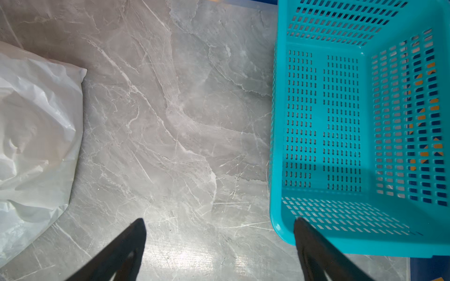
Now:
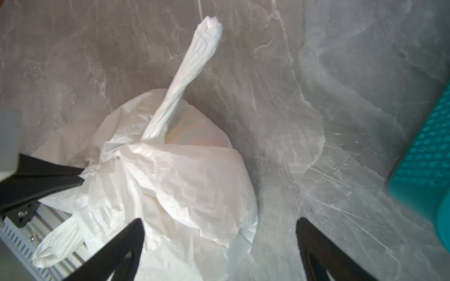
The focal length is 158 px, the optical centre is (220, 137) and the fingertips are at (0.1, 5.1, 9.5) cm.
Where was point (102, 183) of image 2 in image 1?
out of view
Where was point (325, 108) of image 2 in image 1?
[204, 149]
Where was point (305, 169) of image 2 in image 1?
[211, 207]
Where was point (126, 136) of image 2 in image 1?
out of view
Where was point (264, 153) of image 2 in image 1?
[171, 213]
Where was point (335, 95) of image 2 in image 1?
[207, 135]
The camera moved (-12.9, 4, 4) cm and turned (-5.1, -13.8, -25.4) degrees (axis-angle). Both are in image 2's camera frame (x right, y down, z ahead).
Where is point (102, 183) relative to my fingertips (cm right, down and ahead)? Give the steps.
In image 1: out of view, so can't triangulate
Depth ≈ 15.2 cm
Right of the camera ≈ -11.4 cm
Down from the camera ≈ 4.2 cm
Offset = (right, down, depth) − fingertips = (-11.4, 4.2, 15.2) − (0.1, 5.1, 9.5) = (-11.5, -0.9, 5.7) cm
Between the fingers? no
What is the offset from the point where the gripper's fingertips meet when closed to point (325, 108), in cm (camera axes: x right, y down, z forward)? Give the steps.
In image 1: (204, 149)
Lens distortion: small
With the camera's turn undone = (204, 149) rotated by (5.1, 13.8, 25.4) degrees = (240, 136)
Disparity in x = 240 − 325 = -85 px
Pixels from centre = 240 − 220 = 20 px
Depth = (focal length × move right − pixels from centre × move ahead) ÷ disparity = (158 × (-12.9) − 20 × 4) ÷ (-85) = (-2038.2 − 80) ÷ (-85) = -2118.2 ÷ (-85) = 24.9 cm
Right of the camera ≈ 16.6 cm
Down from the camera ≈ -4.4 cm
Offset = (right, down, depth) − fingertips = (16.6, -4.4, 24.9) − (0.1, 5.1, 9.5) = (16.5, -9.5, 15.4) cm
Between the fingers? no
